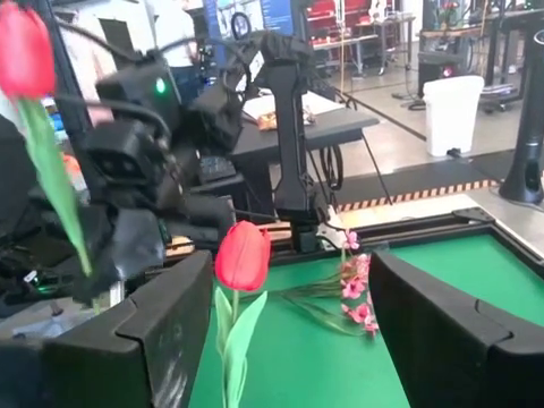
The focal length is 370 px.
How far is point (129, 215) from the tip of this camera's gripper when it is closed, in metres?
0.219

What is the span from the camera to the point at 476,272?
2.141 ft

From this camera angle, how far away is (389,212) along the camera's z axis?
2.859 ft

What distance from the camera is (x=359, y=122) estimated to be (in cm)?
112.1

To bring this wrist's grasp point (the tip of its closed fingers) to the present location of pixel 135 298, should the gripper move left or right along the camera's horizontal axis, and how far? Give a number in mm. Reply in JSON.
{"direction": "left", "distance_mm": 34}

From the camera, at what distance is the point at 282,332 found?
1.936 ft

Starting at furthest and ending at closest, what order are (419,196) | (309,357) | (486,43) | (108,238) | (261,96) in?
(486,43) → (419,196) → (261,96) → (309,357) → (108,238)

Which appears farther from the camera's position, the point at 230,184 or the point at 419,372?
the point at 230,184

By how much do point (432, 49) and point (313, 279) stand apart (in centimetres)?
462.0

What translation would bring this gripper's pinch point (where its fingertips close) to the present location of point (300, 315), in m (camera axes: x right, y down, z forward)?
(0.041, 0.169, 0.508)

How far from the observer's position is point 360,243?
773mm

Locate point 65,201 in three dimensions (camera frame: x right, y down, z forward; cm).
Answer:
(-13.7, -0.2, 23.6)

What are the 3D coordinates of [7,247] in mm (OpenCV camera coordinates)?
(-540, 89, 717)

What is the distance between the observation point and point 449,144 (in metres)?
3.426

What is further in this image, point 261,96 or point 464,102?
point 464,102

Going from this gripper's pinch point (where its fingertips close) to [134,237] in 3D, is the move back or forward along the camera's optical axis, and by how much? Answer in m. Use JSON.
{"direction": "forward", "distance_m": 0.181}

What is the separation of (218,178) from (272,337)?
557mm

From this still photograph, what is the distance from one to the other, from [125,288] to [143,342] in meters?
0.719

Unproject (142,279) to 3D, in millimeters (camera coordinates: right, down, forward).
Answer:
(-271, 157, 749)

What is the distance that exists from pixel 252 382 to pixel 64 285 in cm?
49.4

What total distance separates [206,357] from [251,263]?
39.8 cm

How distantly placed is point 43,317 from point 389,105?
4454 millimetres

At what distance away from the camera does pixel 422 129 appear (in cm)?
404.1

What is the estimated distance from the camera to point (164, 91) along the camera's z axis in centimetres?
33.9

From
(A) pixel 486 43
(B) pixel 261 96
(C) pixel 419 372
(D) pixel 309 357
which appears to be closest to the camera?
(C) pixel 419 372

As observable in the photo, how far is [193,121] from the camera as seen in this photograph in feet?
1.276

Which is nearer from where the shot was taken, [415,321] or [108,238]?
[415,321]
